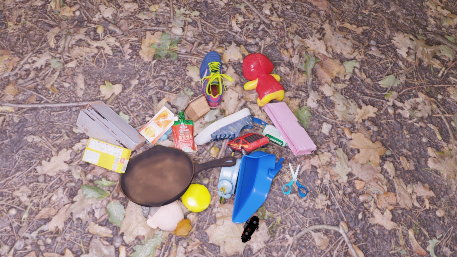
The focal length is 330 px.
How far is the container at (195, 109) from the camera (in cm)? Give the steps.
Opposite edges: (186, 114), (207, 101)
Physical size parallel to the image plane ≈ 8.5 cm
Apparent size = sqrt((207 - 186)^2 + (114 - 101)^2) = 25 px
Depth = focal length * physical size / apparent size = 330 * 8.5 / 25 = 112.2 cm
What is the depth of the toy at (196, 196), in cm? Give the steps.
Opposite edges: (181, 198), (210, 198)
Physical size parallel to the image plane ≈ 9.5 cm
Apparent size = 210 - 181 = 29 px
Depth = focal length * physical size / apparent size = 330 * 9.5 / 29 = 108.1 cm
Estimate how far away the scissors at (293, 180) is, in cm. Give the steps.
Opposite edges: (299, 164), (299, 196)
Physical size parallel to the image plane ≈ 11.1 cm
Apparent size = 196 - 164 = 32 px
Depth = focal length * physical size / apparent size = 330 * 11.1 / 32 = 114.5 cm
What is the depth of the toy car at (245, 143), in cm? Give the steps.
Opposite edges: (229, 151), (264, 135)
Physical size parallel to the image plane ≈ 12.5 cm
Apparent size = sqrt((264 - 229)^2 + (151 - 135)^2) = 38 px
Depth = focal length * physical size / apparent size = 330 * 12.5 / 38 = 108.6 cm
